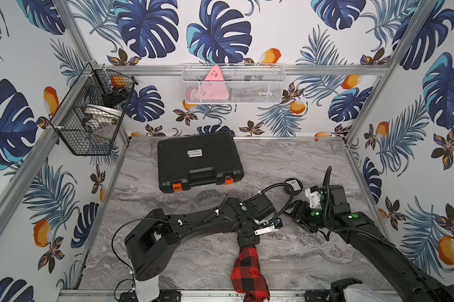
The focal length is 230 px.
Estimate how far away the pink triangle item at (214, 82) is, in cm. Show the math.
Edges: (214, 65), (214, 100)
True span: about 13.1 cm
Apparent span = 100 - 65 = 35 px
Distance from the camera = focal length * true span / apparent span = 230 * 13.1 / 35 = 86.1 cm
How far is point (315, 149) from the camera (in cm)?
119.6
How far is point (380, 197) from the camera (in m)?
1.02
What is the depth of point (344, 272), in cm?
82.8
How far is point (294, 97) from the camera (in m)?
1.08
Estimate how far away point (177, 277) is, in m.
0.82
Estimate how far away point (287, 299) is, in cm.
77.3
